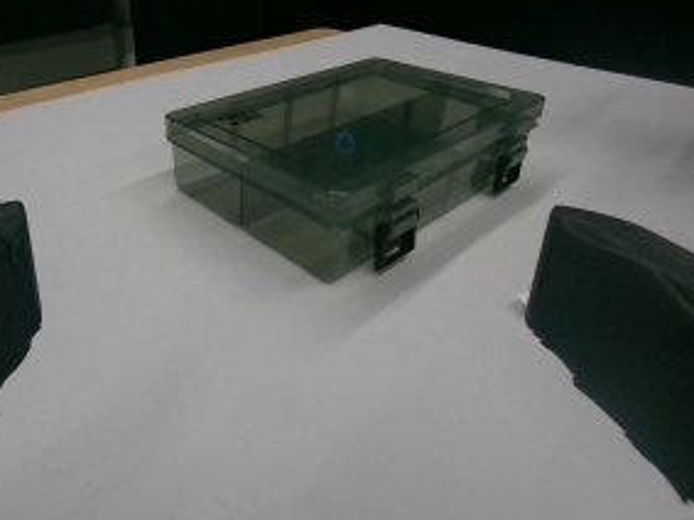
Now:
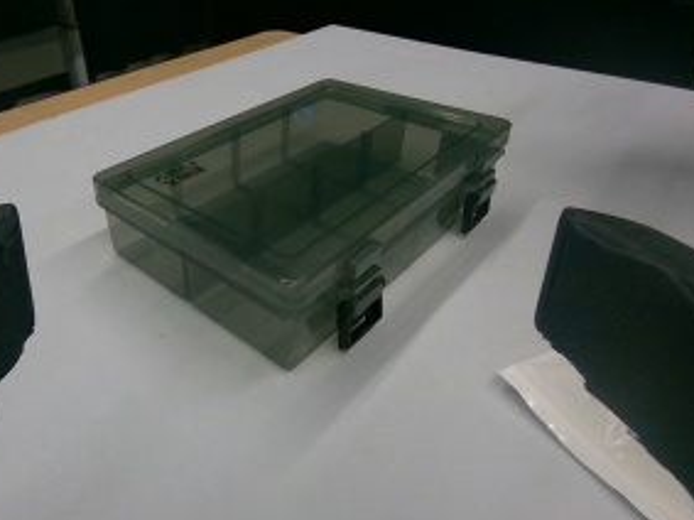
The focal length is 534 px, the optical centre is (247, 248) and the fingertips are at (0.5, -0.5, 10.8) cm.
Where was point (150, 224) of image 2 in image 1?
[215, 154]
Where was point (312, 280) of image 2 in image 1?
[357, 194]
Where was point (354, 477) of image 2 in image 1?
[382, 362]
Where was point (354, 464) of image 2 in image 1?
[382, 354]
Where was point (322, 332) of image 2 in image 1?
[360, 257]
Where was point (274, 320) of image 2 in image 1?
[321, 237]
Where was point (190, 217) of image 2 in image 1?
[250, 147]
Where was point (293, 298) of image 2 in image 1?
[338, 208]
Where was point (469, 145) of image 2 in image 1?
[504, 113]
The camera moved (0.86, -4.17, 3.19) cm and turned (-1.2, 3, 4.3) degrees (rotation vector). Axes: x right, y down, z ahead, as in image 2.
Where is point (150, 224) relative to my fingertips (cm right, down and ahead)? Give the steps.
Same point in image 1: (215, 154)
Lens distortion: small
Corrected for the turn = (215, 154) rotated by (1.2, -3, -4.3) degrees = (179, 146)
Disparity in y = 146 - 224 = -78 px
Pixels from centre = 146 - 248 = -102 px
Depth = (focal length · move down - pixels from centre · move ahead) / disparity = (534 · (-4.17) - (-102) · 3.19) / (-78) = (-2226.78 - (-325.38)) / (-78) = -1901.4 / (-78) = 24.4 cm
Right of the camera = (x - centre x) · depth / focal length = (150 - 247) · 24.4 / 534 = -4.4 cm
Down from the camera = (y - centre y) · depth / focal length = (224 - 248) · 24.4 / 534 = -1.1 cm
Offset = (right, down, depth) - fingertips = (-4.4, -1.1, 24.4) - (0.5, -0.5, 10.8) = (-4.9, -0.6, 13.6) cm
Is that point where the fingertips would close? no
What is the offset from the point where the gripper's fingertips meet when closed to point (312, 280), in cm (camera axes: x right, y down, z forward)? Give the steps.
Same point in image 1: (357, 194)
Lens distortion: small
Corrected for the turn = (357, 194) rotated by (1.2, -3, -4.3) degrees = (324, 176)
Disparity in y = 176 - 280 = -104 px
Pixels from centre = 176 - 248 = -72 px
Depth = (focal length · move down - pixels from centre · move ahead) / disparity = (534 · (-4.17) - (-72) · 3.19) / (-104) = (-2226.78 - (-229.68)) / (-104) = -1997.1 / (-104) = 19.2 cm
Right of the camera = (x - centre x) · depth / focal length = (312 - 247) · 19.2 / 534 = 2.3 cm
Down from the camera = (y - centre y) · depth / focal length = (280 - 248) · 19.2 / 534 = 1.2 cm
Offset = (right, down, depth) - fingertips = (2.3, 1.2, 19.2) - (0.5, -0.5, 10.8) = (1.8, 1.7, 8.4) cm
Is that point where the fingertips would close? no
